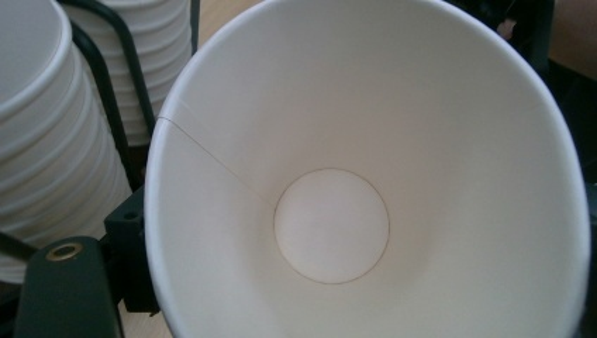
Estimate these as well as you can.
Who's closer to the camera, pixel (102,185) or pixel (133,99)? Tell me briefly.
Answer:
Should be pixel (102,185).
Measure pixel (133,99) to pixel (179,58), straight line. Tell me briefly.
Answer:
~4.0 cm
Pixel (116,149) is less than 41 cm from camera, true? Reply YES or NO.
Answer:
YES
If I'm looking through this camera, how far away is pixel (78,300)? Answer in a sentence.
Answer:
The depth is 5.2 cm.
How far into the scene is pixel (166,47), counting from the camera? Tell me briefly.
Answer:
Estimated at 18.4 cm.
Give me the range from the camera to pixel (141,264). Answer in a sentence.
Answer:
Pixel (141,264) sits about 6.9 cm away.
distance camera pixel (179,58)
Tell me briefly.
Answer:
Estimated at 20.2 cm.
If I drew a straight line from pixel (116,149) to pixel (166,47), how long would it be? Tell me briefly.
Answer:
Roughly 6.8 cm.
